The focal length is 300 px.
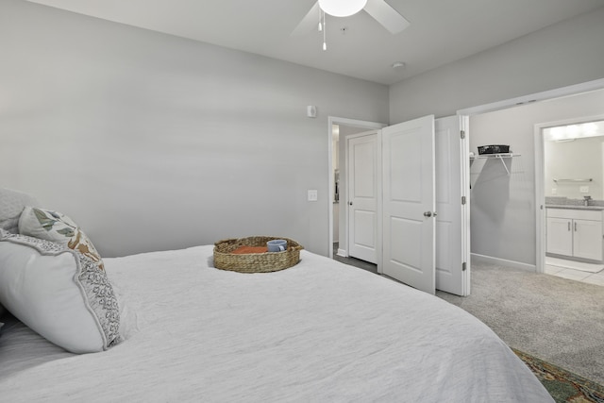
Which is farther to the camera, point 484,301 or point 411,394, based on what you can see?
point 484,301

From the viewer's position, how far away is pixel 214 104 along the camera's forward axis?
2.89 metres

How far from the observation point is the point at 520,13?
2400 mm

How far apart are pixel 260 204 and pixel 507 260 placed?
12.4 ft

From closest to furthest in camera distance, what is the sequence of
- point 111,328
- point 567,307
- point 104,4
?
point 111,328 < point 104,4 < point 567,307

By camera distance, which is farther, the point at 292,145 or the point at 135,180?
the point at 292,145

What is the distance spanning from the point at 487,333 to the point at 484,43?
3037 millimetres

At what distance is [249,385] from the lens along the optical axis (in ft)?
2.15

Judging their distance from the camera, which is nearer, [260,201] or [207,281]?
[207,281]

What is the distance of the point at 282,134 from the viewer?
3.26 meters

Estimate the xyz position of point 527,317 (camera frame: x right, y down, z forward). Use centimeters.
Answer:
(203, 105, 268)

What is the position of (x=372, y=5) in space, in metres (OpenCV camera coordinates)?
(0.38, -1.05, 1.58)

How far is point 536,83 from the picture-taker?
2.71m

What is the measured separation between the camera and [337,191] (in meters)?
6.51

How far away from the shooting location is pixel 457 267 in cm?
326

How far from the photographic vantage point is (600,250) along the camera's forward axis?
4.31 m

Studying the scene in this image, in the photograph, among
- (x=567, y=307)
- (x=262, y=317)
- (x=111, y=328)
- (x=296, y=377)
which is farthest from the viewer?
(x=567, y=307)

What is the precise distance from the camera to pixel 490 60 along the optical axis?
3033mm

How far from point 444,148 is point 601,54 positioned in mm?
1384

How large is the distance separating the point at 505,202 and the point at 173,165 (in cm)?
457

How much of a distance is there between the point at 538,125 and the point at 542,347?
323 cm

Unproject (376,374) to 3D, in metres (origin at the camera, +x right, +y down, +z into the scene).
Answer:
(0.18, 0.42, 0.72)

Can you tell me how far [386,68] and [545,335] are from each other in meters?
3.02
